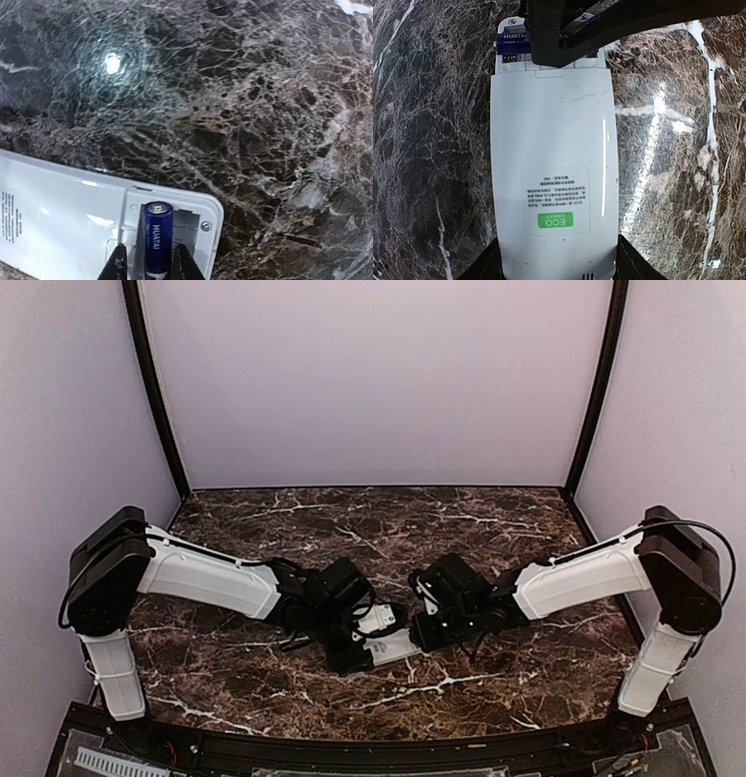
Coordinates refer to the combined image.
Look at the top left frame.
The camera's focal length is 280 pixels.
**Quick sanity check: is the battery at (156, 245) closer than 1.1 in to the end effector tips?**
Yes

